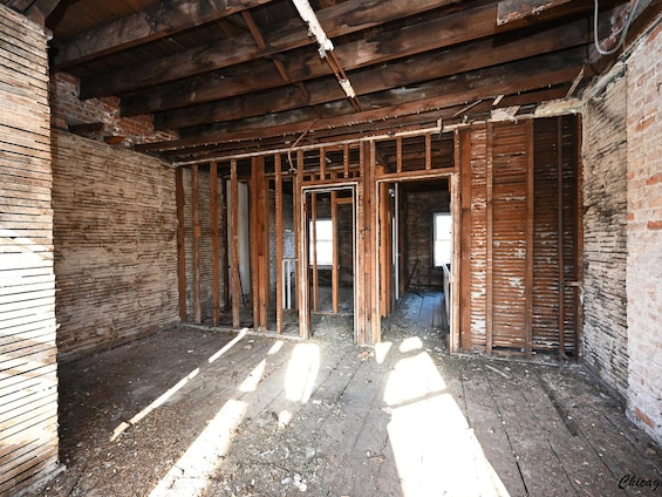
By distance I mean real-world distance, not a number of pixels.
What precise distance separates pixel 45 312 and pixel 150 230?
9.70 ft

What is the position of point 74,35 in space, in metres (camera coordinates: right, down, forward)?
(-2.24, -1.86, 2.57)

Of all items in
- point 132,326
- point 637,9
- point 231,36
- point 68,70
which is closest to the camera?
point 637,9

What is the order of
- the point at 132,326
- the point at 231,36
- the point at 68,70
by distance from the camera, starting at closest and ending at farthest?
the point at 231,36 < the point at 68,70 < the point at 132,326

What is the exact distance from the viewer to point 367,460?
184 centimetres

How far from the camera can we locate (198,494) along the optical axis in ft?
5.25

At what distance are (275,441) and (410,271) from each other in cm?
709

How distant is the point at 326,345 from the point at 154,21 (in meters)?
3.66

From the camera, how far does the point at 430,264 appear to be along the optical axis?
27.5ft

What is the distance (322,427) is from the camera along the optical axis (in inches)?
85.5

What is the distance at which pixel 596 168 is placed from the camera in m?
2.73

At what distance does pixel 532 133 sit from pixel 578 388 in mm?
2554

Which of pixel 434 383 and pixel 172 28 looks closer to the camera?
pixel 172 28

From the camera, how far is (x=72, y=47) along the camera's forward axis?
8.47 ft

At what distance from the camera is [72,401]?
2.56 meters

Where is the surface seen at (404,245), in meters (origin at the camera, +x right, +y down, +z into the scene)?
(2.02, -0.08, 7.96)

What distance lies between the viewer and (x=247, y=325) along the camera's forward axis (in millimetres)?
4720

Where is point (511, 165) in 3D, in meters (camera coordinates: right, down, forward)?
(2.01, -0.92, 3.25)

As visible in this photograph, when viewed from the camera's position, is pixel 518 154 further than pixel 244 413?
Yes

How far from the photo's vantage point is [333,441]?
202 centimetres

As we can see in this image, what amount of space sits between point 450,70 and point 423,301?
201 inches

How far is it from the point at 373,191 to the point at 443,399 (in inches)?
95.2

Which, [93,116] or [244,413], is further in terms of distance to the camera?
[93,116]
